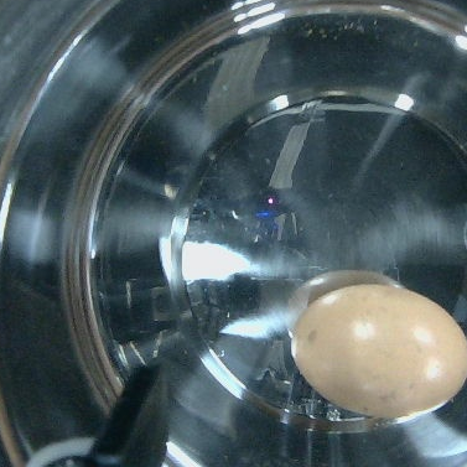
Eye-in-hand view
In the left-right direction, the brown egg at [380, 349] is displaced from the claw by 0.016m to the right.
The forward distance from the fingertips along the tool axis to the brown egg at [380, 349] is 0.023m.
